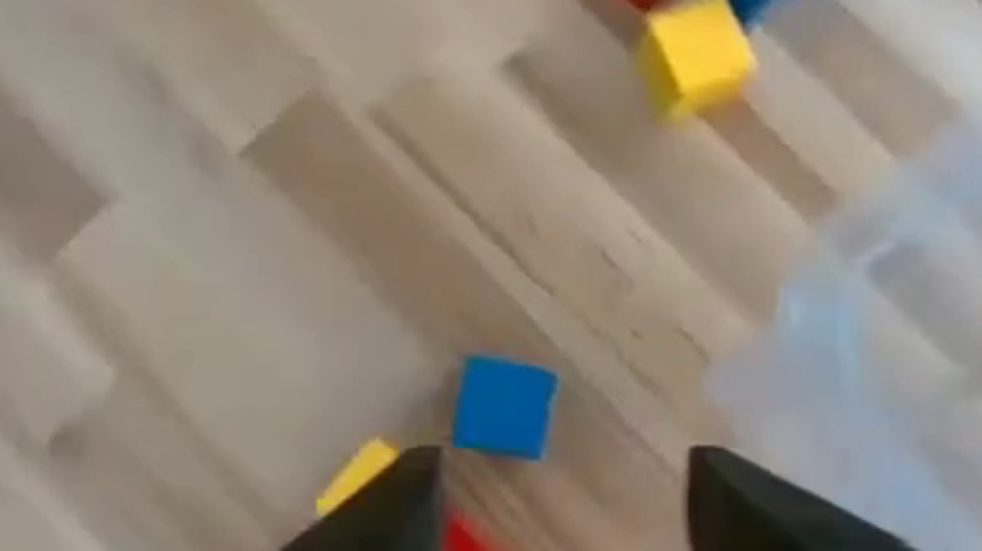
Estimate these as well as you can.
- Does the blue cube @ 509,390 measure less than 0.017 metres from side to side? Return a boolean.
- False
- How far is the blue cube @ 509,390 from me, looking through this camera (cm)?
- From the viewpoint of this photo, the blue cube @ 509,390 is 27.4 centimetres away.
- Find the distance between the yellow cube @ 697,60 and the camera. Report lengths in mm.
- Measured from the camera, the yellow cube @ 697,60 is 291 millimetres away.
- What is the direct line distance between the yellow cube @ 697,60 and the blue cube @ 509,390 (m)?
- The direct distance between the yellow cube @ 697,60 and the blue cube @ 509,390 works out to 0.132 metres.
